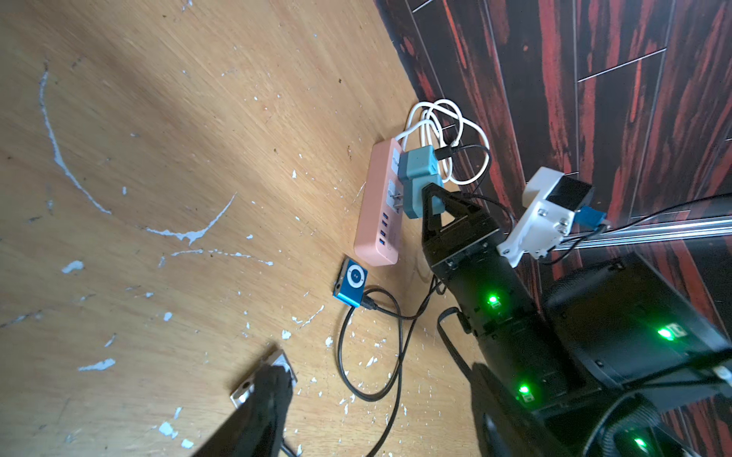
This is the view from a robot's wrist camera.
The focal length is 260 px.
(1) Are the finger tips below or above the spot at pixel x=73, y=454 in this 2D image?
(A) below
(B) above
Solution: (B) above
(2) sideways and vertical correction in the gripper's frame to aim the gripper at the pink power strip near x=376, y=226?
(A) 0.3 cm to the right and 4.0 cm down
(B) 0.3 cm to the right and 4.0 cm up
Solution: (A) 0.3 cm to the right and 4.0 cm down
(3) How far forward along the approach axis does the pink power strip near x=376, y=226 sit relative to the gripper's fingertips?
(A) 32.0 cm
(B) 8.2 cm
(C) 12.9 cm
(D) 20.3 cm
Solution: (D) 20.3 cm
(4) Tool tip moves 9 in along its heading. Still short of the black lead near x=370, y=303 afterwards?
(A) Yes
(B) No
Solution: (B) No
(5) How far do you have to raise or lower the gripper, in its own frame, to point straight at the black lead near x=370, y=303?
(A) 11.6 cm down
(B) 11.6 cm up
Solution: (A) 11.6 cm down
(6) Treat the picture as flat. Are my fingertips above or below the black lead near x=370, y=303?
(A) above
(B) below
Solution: (B) below
